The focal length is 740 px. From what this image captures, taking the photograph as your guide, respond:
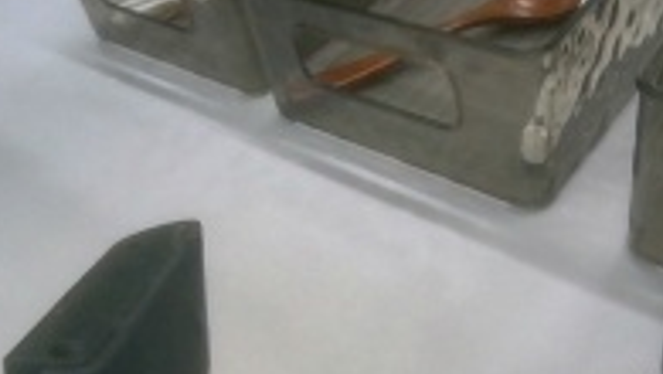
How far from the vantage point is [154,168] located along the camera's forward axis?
1.204 feet

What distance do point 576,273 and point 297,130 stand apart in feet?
0.510

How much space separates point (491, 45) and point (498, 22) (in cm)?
13.1

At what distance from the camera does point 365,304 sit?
0.911 ft

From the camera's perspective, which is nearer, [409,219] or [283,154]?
[409,219]

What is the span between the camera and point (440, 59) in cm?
27.0

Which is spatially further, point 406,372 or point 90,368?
point 406,372

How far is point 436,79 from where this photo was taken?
369 millimetres

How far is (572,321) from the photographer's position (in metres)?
0.253

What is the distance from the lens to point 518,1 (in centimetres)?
37.3

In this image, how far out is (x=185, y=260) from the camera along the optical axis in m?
0.087

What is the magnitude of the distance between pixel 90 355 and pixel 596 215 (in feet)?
0.828

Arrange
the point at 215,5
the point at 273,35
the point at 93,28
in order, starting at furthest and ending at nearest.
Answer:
the point at 93,28
the point at 215,5
the point at 273,35

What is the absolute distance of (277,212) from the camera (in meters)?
0.326

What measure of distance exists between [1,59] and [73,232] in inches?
7.52

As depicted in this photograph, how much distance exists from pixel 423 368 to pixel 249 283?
0.083 meters

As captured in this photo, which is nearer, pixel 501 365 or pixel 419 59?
pixel 501 365

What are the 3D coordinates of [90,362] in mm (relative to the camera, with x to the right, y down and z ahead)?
(-21, 16, 66)

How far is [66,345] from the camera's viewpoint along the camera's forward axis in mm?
69

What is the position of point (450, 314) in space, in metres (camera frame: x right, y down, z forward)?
(0.044, 0.047, 0.267)

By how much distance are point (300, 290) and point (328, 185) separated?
59 millimetres

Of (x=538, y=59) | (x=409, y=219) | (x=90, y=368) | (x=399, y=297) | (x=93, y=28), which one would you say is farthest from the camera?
(x=93, y=28)

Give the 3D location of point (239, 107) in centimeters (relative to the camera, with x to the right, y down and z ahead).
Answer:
(-4.7, -4.1, 39.0)
